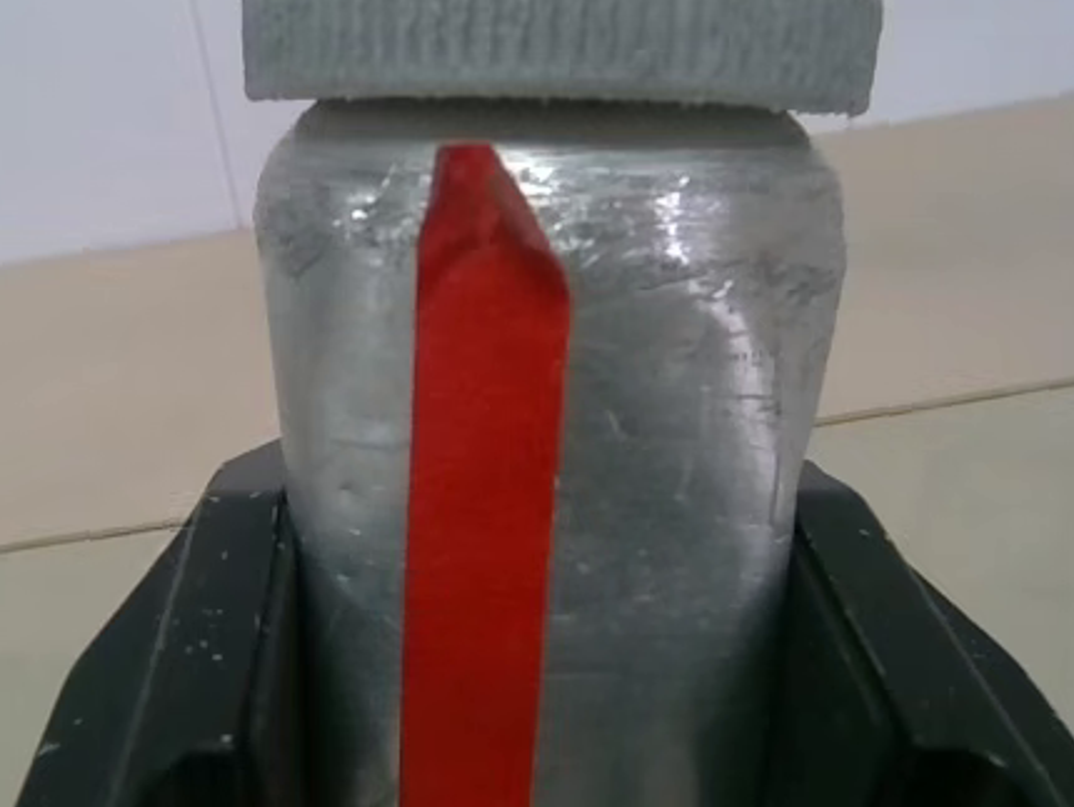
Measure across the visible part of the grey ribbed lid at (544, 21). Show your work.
Real size ~ 4.3 cm
Opposite edges: (243, 14), (877, 30)
Size in pixels = sqrt((877 - 243)**2 + (30 - 14)**2) = 634 px
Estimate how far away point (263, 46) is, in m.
0.067
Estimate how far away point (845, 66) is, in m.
0.063
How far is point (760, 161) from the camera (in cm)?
6.4
